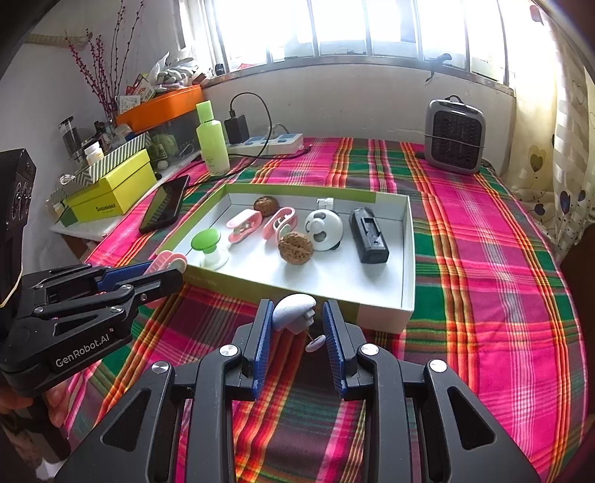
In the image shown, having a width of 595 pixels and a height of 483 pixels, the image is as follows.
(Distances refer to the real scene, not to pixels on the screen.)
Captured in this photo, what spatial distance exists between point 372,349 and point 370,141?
0.508 meters

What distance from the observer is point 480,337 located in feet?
0.432

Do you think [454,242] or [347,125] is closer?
[454,242]

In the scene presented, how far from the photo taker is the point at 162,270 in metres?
0.138

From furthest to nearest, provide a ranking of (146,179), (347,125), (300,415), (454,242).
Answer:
(347,125) > (146,179) > (454,242) > (300,415)

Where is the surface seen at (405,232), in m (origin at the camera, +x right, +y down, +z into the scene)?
(0.115, -0.018, 0.220)

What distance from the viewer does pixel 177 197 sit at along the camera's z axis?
0.355 metres

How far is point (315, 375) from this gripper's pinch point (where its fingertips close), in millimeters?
55

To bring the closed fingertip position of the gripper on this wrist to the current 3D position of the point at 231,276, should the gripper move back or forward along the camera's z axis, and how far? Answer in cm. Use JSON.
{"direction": "forward", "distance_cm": 4.4}

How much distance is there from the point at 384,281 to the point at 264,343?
139 mm

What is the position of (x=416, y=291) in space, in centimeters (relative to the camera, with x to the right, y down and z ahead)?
(10.6, 3.7, 17.9)

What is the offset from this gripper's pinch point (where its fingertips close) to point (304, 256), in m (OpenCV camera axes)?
(0.007, -0.030, 0.081)

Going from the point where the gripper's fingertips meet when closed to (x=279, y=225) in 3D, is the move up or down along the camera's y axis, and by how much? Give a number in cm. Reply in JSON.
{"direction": "up", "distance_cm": 6.1}

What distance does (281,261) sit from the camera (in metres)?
0.227

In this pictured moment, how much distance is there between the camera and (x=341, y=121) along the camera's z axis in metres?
0.548

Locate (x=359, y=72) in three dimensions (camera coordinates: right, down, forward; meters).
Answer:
(0.164, -0.453, 0.440)

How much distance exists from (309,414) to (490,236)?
0.277 meters

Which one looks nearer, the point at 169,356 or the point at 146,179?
the point at 169,356

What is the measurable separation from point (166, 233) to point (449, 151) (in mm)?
484

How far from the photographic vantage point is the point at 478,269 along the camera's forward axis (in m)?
0.179

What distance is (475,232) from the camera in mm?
217

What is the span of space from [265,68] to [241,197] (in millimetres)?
474

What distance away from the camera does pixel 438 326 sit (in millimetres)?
151

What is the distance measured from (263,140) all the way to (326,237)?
363mm

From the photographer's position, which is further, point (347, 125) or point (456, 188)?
point (347, 125)

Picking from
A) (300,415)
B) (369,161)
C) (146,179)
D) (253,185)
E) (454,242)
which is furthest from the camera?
(146,179)

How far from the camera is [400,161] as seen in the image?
0.378 metres
